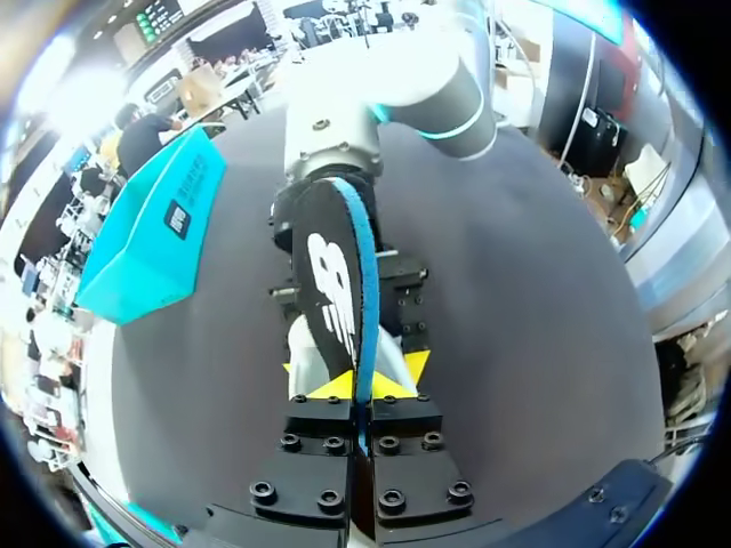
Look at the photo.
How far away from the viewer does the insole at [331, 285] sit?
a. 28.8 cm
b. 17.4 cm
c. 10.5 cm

c. 10.5 cm

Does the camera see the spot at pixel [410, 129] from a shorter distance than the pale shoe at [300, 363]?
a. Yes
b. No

b. No

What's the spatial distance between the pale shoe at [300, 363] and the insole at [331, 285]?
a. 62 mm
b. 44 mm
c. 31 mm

a. 62 mm

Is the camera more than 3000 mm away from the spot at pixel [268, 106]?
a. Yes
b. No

b. No

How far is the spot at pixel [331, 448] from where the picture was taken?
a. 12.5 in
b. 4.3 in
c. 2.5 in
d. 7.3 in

c. 2.5 in

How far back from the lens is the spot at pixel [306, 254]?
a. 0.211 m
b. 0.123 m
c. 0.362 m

b. 0.123 m

